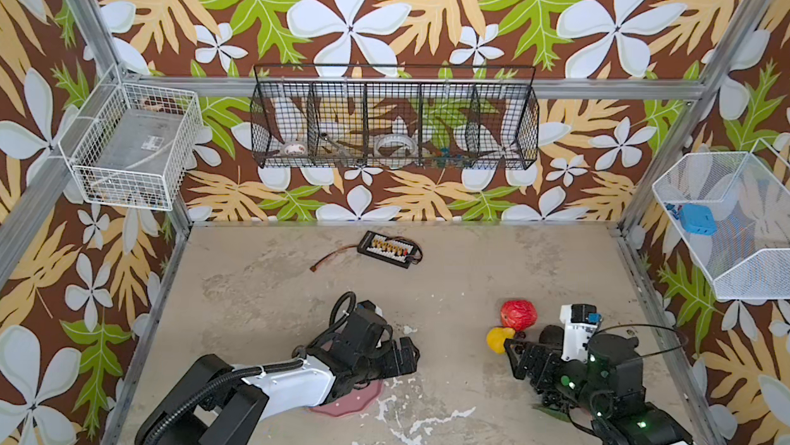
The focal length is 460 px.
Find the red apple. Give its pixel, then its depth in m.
(521, 314), 0.981 m
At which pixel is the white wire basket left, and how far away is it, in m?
(127, 145), 0.866 m
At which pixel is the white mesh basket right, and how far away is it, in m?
(773, 234), 0.794 m
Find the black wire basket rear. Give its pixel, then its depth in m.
(312, 116), 0.972 m
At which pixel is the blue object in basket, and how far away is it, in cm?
(696, 218), 87.2 cm
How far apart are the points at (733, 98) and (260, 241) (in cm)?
107.4
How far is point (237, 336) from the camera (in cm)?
101.9
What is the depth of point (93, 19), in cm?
83.1
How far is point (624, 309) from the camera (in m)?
1.070
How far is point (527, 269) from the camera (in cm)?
113.3
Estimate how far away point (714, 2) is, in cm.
83.4
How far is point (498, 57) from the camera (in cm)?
91.0
